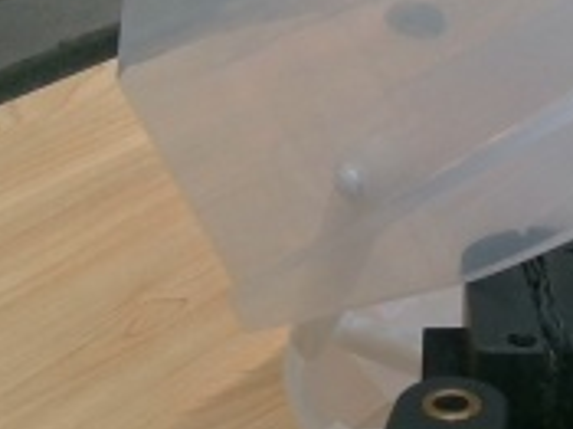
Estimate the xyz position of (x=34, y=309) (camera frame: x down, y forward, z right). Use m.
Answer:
(0.046, 0.371, -0.116)

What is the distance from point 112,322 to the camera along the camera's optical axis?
0.362 meters

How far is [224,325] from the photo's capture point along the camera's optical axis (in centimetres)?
35.5

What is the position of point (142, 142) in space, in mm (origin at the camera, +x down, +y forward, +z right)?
(-41, 441, -80)

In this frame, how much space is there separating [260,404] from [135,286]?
0.092 metres

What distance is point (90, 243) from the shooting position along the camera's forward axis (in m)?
0.395

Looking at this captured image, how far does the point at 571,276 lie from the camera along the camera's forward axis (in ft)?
0.317

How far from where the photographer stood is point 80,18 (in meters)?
1.453

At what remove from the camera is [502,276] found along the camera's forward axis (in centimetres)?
10.3

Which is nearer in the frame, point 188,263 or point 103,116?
point 188,263

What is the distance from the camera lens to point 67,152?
44.0cm

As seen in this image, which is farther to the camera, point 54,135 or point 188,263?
point 54,135

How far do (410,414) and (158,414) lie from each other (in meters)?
0.275

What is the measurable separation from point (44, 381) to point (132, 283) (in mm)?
60

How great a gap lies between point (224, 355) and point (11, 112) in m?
0.215

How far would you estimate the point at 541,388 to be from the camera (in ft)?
0.256

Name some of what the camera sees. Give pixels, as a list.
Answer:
- raised lid [541,37]
